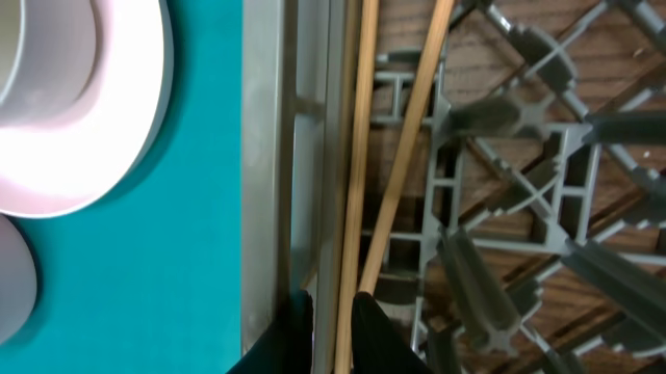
Projected onto the approach axis, the distance from the fingertips to the bowl at [47, 27] comes to 9.1cm.
Relative to where the jaws point in the wrist view, the round whitish-pink plate at [70, 155] is 0.6cm up.
Measured along the approach axis, the fingertips are short of the round whitish-pink plate at [70, 155] by 11.3cm.
Aligning the claw with the bowl at [47, 27] in the gripper's own frame takes 12.6cm to the left and 7.3cm up.
Measured against the claw, the round whitish-pink plate at [70, 155] lies left.
